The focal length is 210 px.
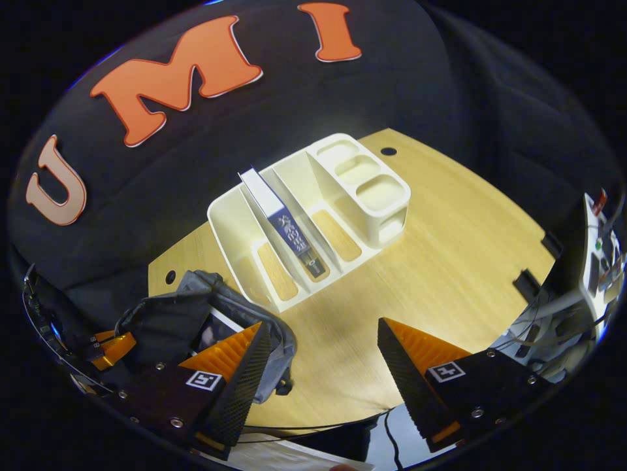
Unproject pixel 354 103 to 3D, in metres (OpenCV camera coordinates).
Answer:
(0.131, -0.481, 0.536)

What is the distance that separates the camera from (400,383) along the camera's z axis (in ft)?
0.255

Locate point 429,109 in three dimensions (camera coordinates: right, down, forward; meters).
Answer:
(0.482, -0.602, 0.624)

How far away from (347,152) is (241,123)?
284mm

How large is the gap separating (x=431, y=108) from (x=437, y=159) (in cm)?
34.2

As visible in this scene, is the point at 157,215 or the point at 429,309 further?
the point at 157,215

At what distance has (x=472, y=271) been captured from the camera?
350 millimetres

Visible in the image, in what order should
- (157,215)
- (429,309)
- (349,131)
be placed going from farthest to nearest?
1. (349,131)
2. (157,215)
3. (429,309)

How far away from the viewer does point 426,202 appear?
480 mm

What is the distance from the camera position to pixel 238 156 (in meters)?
0.518

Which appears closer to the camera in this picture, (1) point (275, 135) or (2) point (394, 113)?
(1) point (275, 135)

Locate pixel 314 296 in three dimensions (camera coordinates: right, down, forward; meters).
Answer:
(0.002, 0.142, 0.421)

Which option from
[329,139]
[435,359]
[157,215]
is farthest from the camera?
[157,215]

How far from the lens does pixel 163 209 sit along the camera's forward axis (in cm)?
51.3

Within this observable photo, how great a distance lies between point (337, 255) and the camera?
45.9 centimetres

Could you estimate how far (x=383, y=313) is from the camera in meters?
0.363

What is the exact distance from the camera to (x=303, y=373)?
33.1 cm

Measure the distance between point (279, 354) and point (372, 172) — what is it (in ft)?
1.393

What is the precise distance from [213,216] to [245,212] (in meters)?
0.076

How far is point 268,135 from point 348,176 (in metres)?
0.297

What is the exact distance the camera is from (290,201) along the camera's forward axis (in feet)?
1.614

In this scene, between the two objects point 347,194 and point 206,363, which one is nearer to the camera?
point 206,363

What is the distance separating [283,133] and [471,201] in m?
0.565
